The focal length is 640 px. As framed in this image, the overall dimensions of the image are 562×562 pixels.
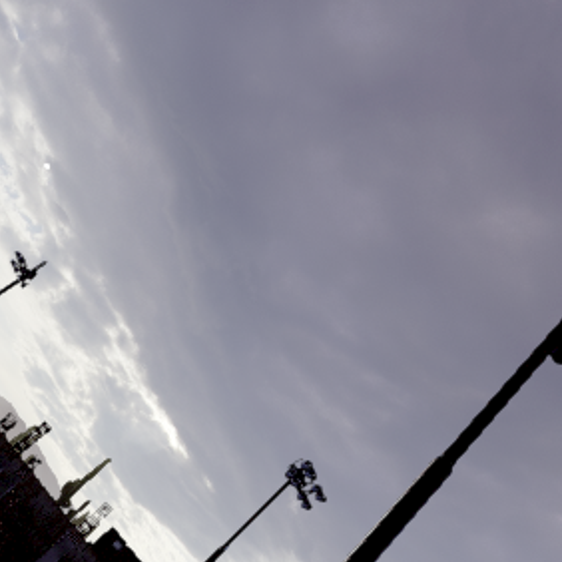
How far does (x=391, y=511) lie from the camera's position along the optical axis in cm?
1075

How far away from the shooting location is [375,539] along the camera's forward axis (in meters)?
10.4

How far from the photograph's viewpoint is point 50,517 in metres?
52.5

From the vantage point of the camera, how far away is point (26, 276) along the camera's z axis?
43.5 m

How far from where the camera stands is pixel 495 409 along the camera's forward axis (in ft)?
39.6
